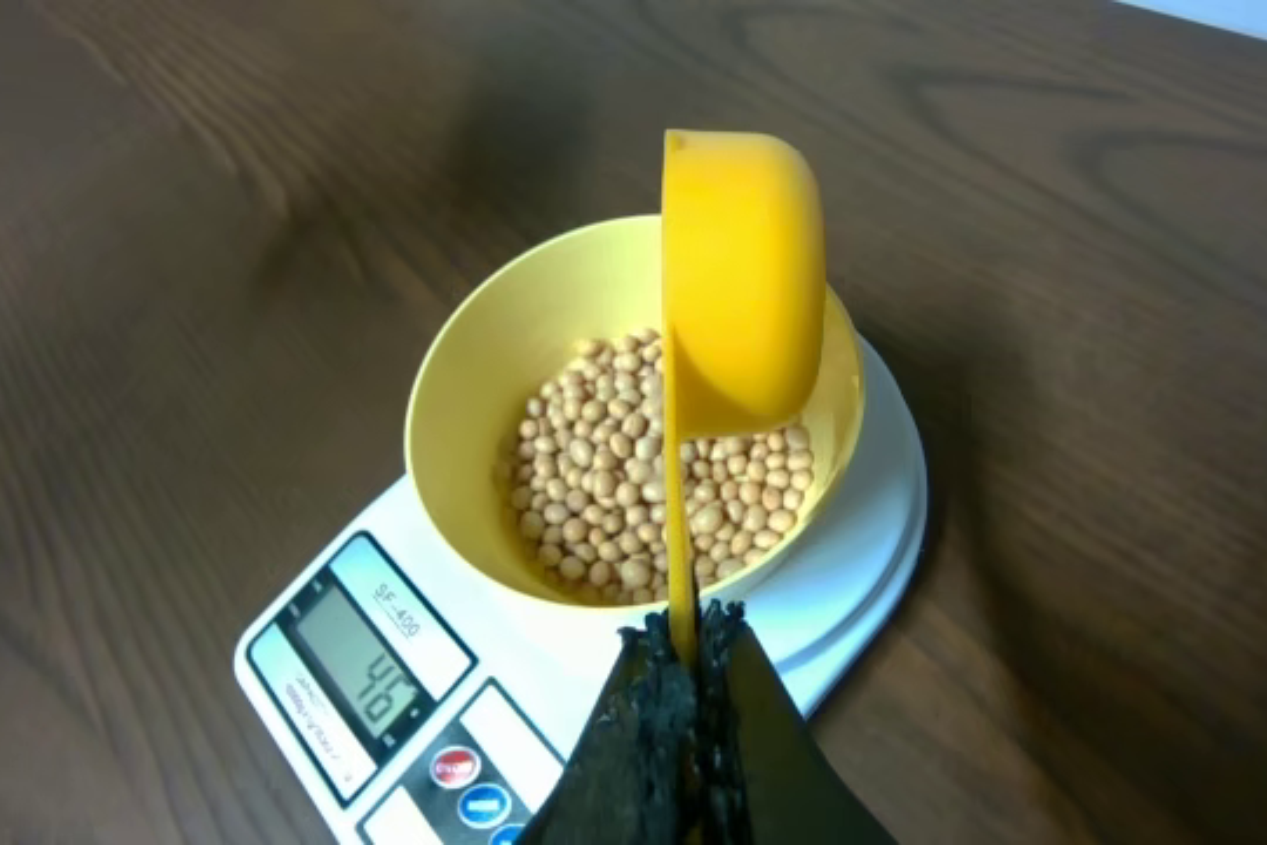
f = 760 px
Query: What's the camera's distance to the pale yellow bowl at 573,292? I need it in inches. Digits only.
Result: 9.3
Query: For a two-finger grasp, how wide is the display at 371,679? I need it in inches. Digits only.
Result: 0.7
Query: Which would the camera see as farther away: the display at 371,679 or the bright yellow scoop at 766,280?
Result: display
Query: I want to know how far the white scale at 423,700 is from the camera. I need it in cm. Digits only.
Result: 22.6
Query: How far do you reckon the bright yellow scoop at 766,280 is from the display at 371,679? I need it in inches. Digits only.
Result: 7.4
